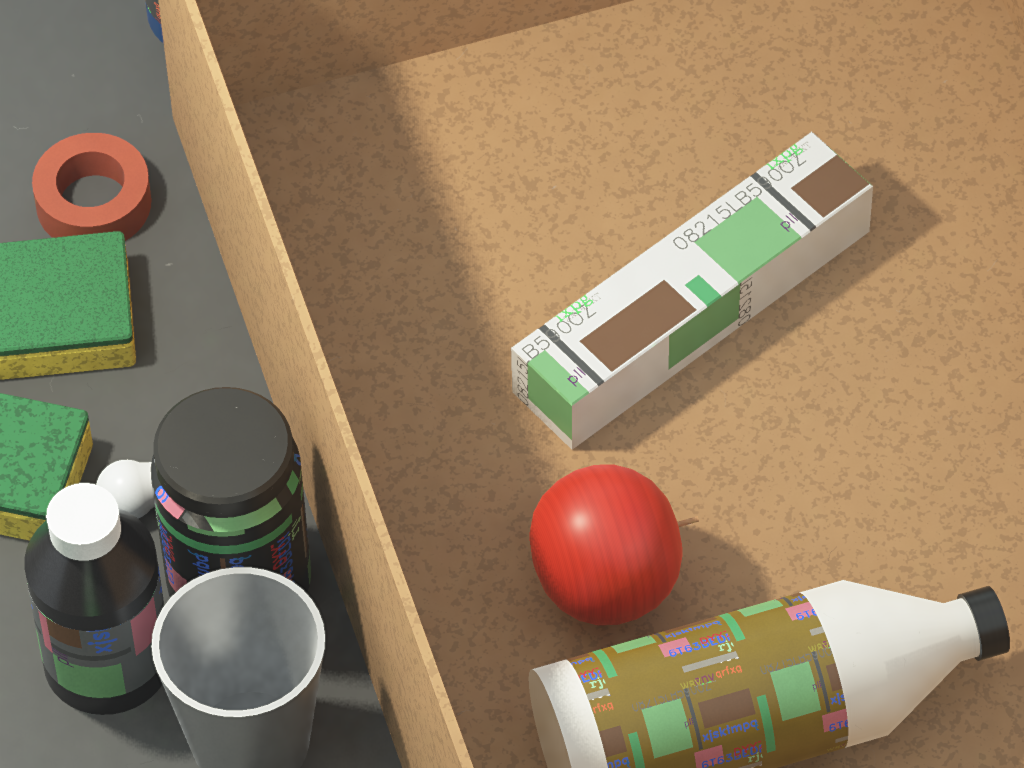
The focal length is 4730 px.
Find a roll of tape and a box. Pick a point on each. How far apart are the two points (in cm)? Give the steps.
Roll of tape: at (85, 163), depth ≈ 220.9 cm
Box: at (691, 290), depth ≈ 212.8 cm
Offset across the image ≈ 28.7 cm
Depth offset = 220.9 - 212.8 = 8.1 cm
Total distance = √(offset across the image² + depth offset²) = √(28.7² + 8.1²) = 29.8 cm
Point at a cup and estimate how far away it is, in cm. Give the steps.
Location: (241, 667)
Edge pixels: (156, 667), (320, 667)
Size in the image = 320 - 156 = 164 px
Physical size ≈ 6.8 cm
Depth = focal length · physical size / size in the image = 4730 · 6.8 / 164 = 196.1 cm
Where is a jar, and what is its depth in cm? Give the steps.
Location: (229, 488)
Edge pixels: (218, 387), (235, 566)
Size in the image = √((235 - 218)² + (566 - 387)²) = 180 px
Physical size ≈ 7.7 cm
Depth = focal length · physical size / size in the image = 4730 · 7.7 / 180 = 202.3 cm
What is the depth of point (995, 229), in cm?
219.0
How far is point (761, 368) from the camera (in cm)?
214.9
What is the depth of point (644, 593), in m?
2.034
